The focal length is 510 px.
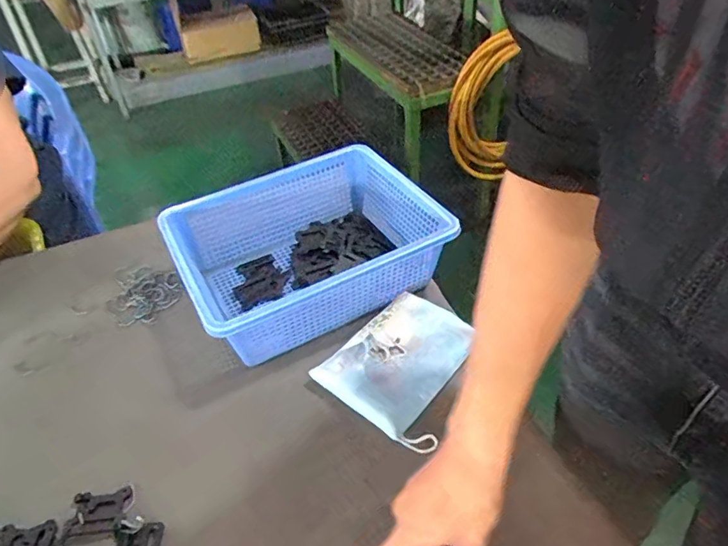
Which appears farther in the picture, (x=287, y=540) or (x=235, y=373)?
(x=235, y=373)

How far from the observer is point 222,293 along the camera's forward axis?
26.03 inches

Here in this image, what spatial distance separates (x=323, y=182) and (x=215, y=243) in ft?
0.570

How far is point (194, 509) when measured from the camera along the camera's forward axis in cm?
45.7

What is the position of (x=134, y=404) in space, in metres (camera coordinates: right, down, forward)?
(-0.317, 0.182, 0.689)

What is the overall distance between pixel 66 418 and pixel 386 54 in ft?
6.004

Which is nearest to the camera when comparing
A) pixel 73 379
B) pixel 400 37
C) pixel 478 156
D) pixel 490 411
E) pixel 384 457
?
pixel 490 411

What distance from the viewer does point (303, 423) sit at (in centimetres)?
52.7

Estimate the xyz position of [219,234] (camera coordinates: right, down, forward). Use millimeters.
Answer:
(-196, -52, 683)

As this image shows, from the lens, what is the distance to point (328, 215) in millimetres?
757

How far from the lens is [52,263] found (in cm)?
74.1

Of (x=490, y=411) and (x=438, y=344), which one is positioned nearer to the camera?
(x=490, y=411)

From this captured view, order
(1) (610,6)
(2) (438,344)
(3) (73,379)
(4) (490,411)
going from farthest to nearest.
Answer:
(3) (73,379) → (2) (438,344) → (4) (490,411) → (1) (610,6)

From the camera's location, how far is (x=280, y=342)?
572mm

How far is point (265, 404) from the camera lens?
1.781 ft

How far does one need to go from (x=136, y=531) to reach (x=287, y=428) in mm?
163

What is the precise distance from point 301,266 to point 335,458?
0.273 metres

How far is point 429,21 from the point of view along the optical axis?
7.592ft

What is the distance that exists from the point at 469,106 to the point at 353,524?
1.248m

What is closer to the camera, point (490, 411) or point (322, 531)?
point (490, 411)

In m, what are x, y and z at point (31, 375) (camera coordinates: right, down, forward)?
(-0.409, 0.126, 0.608)

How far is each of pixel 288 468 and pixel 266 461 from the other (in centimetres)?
2.4

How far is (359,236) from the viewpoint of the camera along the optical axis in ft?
2.374
